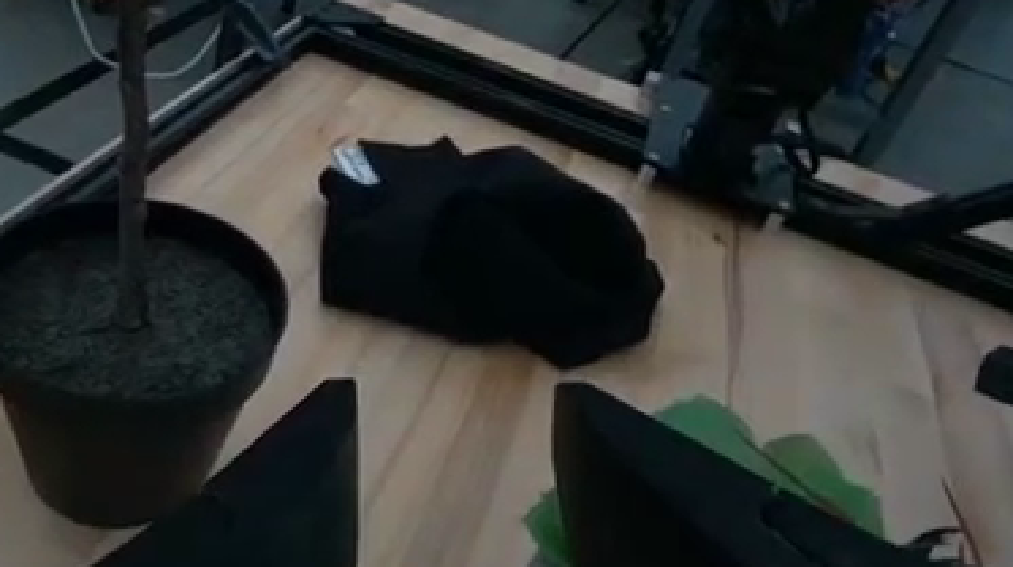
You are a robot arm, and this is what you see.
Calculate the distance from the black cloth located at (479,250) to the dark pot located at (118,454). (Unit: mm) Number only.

249

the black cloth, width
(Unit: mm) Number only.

124

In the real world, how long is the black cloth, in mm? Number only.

217

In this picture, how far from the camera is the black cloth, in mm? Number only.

501

